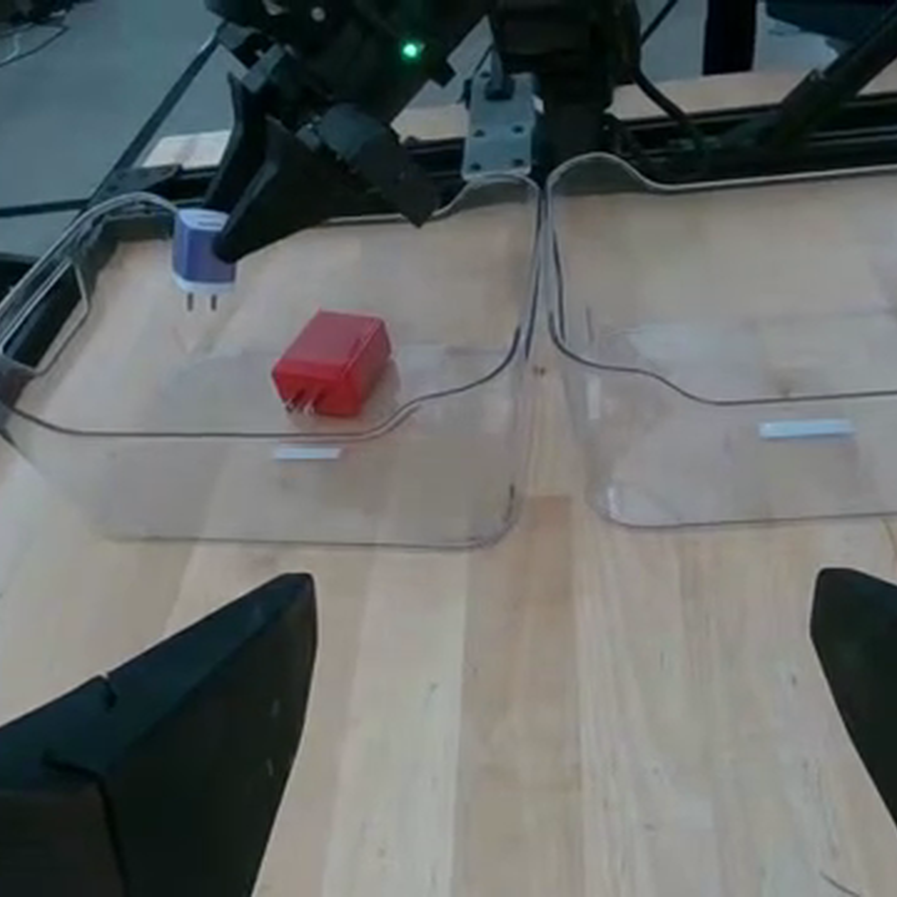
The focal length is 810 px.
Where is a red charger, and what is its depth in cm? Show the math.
Location: (330, 367)
Opposite edges: (275, 365), (389, 365)
Size in pixels = 389 − 275 = 114 px
Actual size ≈ 6.4 cm
Depth = focal length × actual size / size in pixels = 810 × 6.4 / 114 = 45.5 cm
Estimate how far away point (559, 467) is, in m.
0.412
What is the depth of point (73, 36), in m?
3.841
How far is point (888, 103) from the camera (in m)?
0.574
